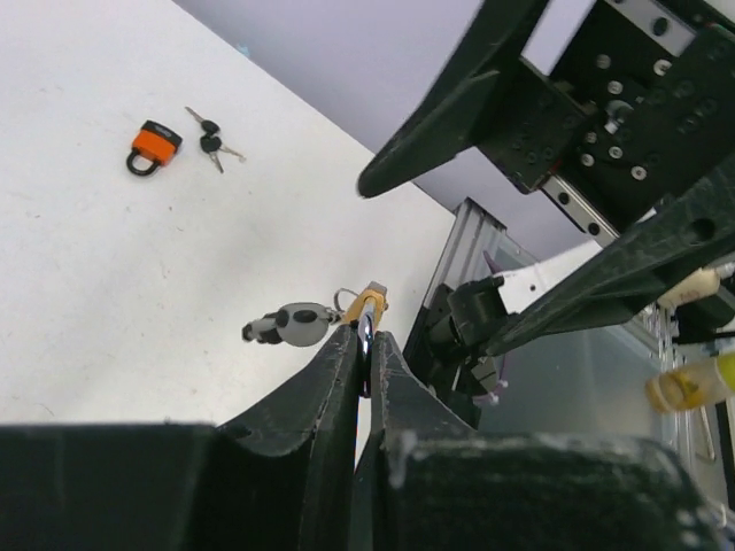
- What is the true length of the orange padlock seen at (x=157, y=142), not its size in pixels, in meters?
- Around 0.067 m, longest side.
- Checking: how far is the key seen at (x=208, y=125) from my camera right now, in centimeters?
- The camera is 66.0 cm from the key seen at (x=208, y=125).
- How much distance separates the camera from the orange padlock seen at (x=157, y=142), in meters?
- Estimated at 0.590 m.
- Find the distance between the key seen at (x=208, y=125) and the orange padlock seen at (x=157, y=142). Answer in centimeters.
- I'd say 8.9 cm.
